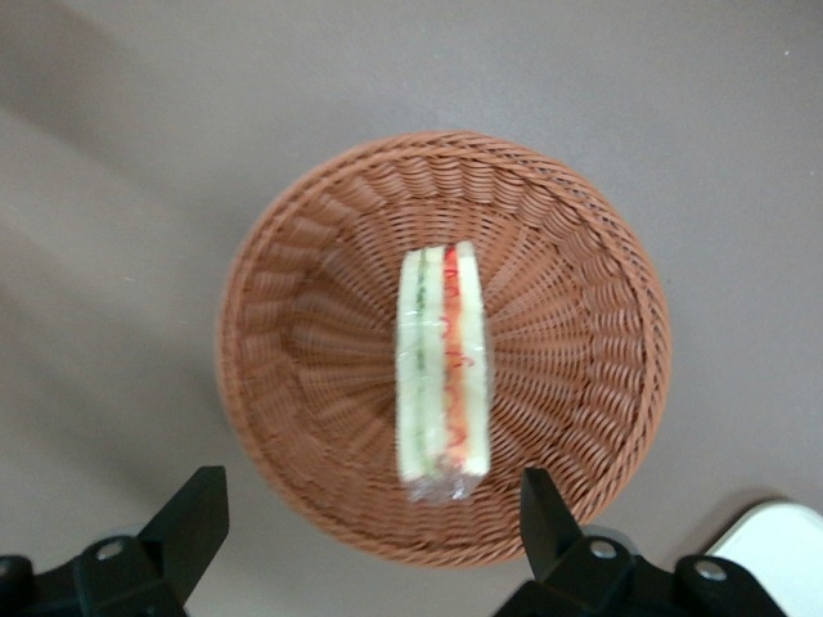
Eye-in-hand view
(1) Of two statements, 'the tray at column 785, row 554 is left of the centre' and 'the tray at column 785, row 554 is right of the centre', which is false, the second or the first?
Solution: the first
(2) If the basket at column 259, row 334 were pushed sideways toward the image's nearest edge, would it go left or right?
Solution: left
